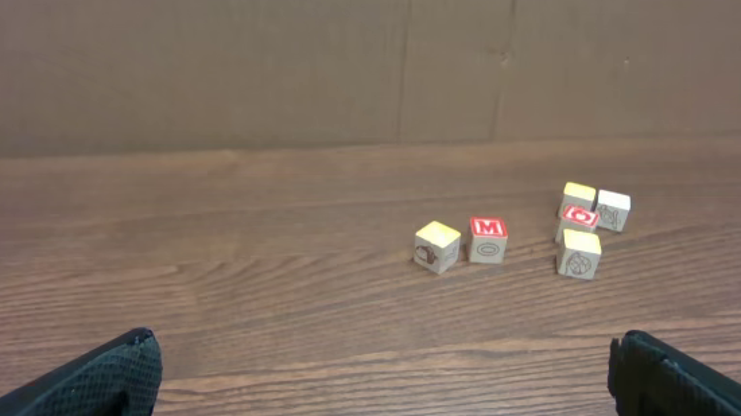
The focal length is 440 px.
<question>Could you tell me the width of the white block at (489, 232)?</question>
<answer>It measures about 3.5 centimeters.</answer>
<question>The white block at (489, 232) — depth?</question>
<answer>The depth is 39.0 centimeters.</answer>
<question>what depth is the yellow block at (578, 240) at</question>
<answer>It's 38.5 centimeters away.</answer>
